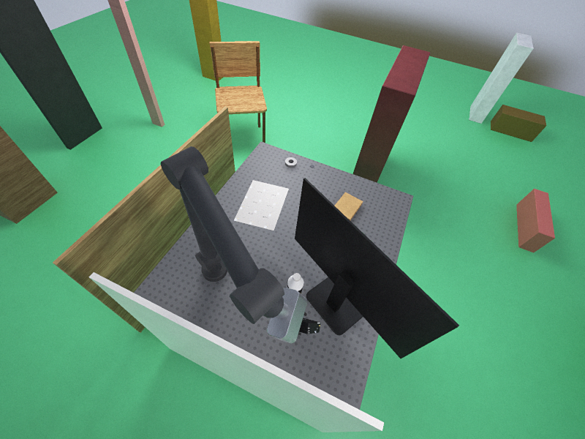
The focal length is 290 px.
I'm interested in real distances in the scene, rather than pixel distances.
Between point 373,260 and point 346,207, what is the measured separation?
700 mm

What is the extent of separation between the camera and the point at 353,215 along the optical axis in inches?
59.50

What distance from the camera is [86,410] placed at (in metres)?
1.551

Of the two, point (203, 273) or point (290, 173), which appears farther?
point (290, 173)

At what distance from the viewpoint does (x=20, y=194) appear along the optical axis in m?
2.145

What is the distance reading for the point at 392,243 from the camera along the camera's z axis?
1.441 metres

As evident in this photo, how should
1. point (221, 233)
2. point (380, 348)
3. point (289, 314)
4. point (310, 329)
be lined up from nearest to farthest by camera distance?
point (221, 233) → point (289, 314) → point (310, 329) → point (380, 348)

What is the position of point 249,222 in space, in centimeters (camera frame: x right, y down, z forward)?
(-21.6, 1.3, 145.3)

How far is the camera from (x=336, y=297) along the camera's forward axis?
1.112 meters

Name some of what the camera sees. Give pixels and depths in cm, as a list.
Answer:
- monitor (363, 280): 94.4 cm
- box (349, 205): 153.2 cm

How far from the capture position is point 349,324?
3.850 ft

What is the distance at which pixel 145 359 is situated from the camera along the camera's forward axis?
67.63 inches

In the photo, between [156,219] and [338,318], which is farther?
[156,219]

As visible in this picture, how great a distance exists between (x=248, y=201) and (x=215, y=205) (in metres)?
0.832

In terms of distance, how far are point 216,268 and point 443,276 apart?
1794mm

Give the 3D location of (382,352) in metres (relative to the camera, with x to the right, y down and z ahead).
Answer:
(0.579, 0.850, 1.842)

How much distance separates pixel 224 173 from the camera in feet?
6.717

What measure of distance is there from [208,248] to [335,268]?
18.70 inches
